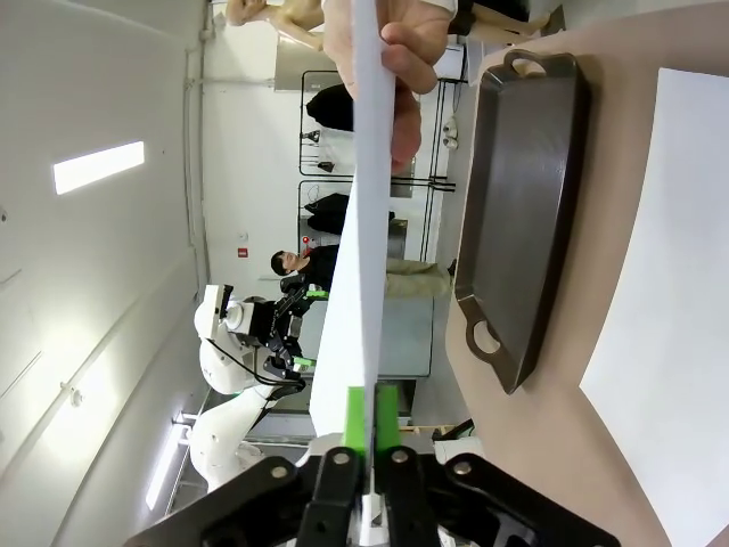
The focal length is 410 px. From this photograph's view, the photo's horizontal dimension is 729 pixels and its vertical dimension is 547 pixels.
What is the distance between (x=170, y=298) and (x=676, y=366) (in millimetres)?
3965

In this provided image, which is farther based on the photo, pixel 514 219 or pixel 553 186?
pixel 514 219

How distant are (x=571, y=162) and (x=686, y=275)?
0.166 m

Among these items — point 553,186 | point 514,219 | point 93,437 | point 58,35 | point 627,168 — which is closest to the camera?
point 627,168

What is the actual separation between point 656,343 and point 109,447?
324.4 cm

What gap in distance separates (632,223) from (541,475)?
0.977ft

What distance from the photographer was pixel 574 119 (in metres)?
0.326

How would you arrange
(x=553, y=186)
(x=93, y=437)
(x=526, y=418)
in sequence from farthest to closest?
(x=93, y=437) > (x=526, y=418) > (x=553, y=186)

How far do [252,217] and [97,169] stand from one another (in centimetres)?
196.5

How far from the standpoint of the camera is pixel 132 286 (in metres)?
2.894

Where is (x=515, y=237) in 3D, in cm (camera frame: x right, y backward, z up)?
(19.6, -51.8, 6.2)

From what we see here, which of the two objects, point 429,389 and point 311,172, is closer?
point 311,172

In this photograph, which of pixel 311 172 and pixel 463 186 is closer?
pixel 463 186

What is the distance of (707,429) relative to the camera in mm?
189

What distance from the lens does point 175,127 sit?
3.389 metres

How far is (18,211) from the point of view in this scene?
1577 millimetres

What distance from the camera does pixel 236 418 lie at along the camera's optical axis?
0.828 metres

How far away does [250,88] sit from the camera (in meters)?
3.526

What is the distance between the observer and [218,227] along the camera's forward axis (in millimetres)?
4182

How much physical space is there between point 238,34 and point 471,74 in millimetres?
2211

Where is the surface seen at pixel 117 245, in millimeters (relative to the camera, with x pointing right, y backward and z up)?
(-1844, -2649, 289)

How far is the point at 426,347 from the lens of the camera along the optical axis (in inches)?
187.54

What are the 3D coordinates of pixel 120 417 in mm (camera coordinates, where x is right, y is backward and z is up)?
(-1889, -2637, -1016)
